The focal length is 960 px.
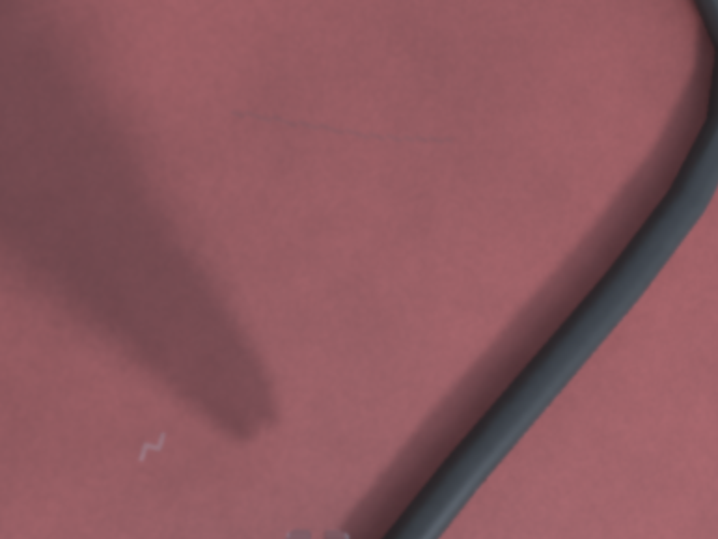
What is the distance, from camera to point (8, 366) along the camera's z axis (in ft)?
0.427

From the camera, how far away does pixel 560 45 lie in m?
0.157

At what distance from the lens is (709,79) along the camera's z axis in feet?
0.549

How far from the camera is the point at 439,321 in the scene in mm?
152

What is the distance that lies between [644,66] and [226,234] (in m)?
0.076

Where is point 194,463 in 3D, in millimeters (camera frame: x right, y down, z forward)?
(-24, 29, 140)

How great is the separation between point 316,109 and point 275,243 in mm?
21

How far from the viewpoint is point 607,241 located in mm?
162

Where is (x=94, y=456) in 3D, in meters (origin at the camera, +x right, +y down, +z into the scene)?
(-0.038, 0.027, 0.135)

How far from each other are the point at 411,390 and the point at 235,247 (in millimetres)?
36

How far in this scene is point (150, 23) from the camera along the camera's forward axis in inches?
5.30

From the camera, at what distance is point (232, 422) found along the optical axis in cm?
14.2

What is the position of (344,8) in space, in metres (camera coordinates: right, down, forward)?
(-0.002, -0.039, 0.144)

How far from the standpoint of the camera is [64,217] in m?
0.132

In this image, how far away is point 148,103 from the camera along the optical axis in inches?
5.32
